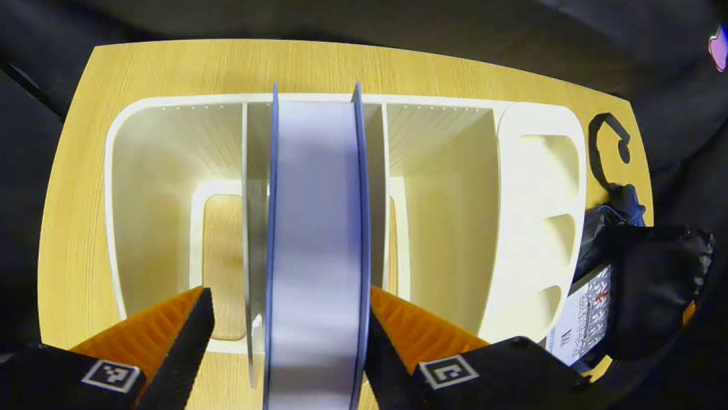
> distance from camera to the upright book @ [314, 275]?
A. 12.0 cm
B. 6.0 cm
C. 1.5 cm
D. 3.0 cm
A. 12.0 cm
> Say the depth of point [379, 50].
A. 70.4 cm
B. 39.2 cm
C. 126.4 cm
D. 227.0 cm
B. 39.2 cm
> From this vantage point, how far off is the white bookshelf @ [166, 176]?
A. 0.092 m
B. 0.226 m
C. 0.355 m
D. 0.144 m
B. 0.226 m
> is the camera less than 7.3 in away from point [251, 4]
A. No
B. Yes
A. No
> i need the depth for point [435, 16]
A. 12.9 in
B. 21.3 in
A. 12.9 in
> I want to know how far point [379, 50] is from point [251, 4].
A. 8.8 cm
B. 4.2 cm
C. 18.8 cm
C. 18.8 cm
